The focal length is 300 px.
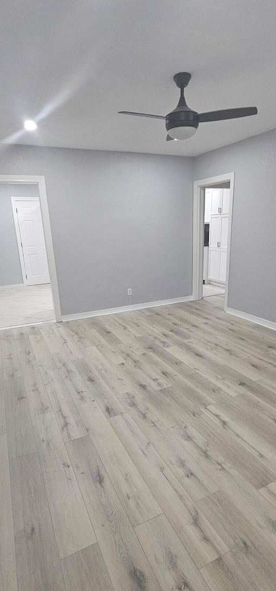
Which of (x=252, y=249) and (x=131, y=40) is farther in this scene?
(x=252, y=249)

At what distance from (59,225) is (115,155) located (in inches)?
55.8

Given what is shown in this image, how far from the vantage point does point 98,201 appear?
4868 millimetres

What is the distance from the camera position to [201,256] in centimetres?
578

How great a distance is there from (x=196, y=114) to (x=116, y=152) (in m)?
2.77

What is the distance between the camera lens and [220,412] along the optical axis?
2.34m

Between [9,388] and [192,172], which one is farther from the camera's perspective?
[192,172]

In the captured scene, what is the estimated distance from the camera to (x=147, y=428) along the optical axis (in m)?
2.21

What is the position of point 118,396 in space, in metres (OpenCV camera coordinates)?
(-0.17, 0.91, 2.66)

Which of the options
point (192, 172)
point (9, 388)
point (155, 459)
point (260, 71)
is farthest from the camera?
point (192, 172)

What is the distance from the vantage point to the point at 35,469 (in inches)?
73.7

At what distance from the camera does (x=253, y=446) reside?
6.42ft

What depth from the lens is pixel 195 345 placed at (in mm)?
3759

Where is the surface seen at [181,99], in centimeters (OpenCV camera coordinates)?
(35, -153, 248)

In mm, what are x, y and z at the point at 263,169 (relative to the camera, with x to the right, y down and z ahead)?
(1673, -1658, 4107)

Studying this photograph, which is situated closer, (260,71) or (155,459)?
(155,459)

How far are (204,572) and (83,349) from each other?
2.74 metres

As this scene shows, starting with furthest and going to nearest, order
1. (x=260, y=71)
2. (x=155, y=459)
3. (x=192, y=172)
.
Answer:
(x=192, y=172)
(x=260, y=71)
(x=155, y=459)

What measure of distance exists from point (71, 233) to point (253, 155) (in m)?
2.83

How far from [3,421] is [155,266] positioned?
12.3 feet

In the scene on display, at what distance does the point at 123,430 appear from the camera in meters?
2.20

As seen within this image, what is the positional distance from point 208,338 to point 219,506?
2.55 meters

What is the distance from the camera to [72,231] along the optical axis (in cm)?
477
